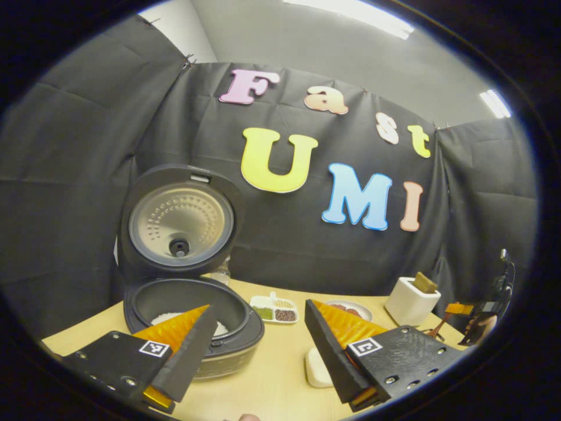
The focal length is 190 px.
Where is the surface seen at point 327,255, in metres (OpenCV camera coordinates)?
(0.241, 0.252, 0.896)

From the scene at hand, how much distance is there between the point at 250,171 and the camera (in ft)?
2.744

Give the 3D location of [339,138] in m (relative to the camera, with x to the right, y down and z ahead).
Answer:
(0.323, -0.432, 0.902)

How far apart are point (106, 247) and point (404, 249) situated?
1.587 metres

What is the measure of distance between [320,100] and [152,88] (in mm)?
961

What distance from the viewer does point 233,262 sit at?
829 mm

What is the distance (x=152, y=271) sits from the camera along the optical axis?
1.012ft

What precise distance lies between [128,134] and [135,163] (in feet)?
0.579

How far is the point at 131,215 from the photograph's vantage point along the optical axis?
252 mm

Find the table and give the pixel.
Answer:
(272, 373)

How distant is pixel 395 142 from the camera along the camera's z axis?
910mm

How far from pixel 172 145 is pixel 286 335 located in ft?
3.311

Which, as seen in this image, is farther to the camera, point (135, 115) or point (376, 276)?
point (376, 276)

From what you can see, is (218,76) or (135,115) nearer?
(135,115)

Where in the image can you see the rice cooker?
[234, 352]

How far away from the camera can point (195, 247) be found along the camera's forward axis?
14.91 inches

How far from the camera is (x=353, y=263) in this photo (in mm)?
915

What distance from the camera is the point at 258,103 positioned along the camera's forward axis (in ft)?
2.851

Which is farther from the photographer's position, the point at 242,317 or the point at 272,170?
the point at 272,170
